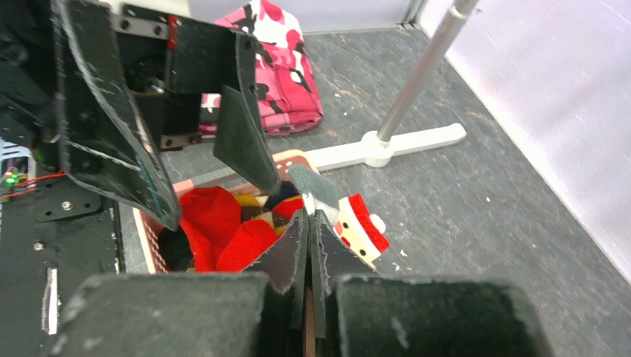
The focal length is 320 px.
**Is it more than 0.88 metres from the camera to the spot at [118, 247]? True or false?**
false

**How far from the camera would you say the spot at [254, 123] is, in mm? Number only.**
233

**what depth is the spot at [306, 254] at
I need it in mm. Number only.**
96

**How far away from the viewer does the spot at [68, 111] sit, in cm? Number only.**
17.0

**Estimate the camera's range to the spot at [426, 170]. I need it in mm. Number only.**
556

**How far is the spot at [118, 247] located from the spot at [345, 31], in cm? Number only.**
62.2

